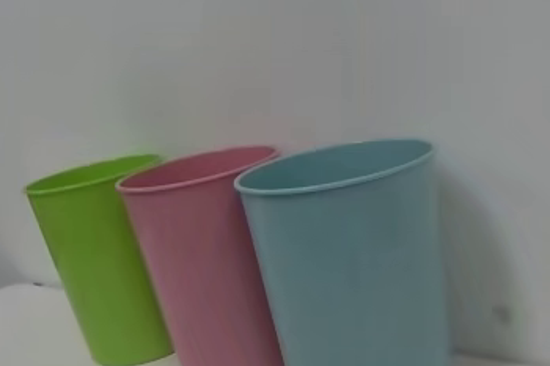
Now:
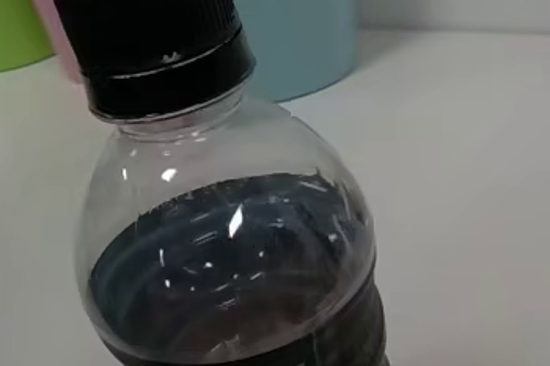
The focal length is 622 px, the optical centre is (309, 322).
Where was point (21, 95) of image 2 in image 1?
out of view
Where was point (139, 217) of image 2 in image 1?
out of view
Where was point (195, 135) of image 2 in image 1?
out of view
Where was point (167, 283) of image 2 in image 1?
out of view
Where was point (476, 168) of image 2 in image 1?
out of view
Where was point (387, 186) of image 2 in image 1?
out of view
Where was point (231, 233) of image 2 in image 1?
out of view
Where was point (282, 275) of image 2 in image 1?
out of view
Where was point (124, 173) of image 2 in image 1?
out of view
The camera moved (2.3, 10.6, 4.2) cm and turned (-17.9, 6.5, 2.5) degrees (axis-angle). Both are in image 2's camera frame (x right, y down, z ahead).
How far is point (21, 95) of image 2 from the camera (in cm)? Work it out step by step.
Same point in image 1: out of view, so can't triangulate
Depth ≈ 58.8 cm
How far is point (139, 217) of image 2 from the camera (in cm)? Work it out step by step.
Same point in image 1: out of view, so can't triangulate
Depth ≈ 12.0 cm
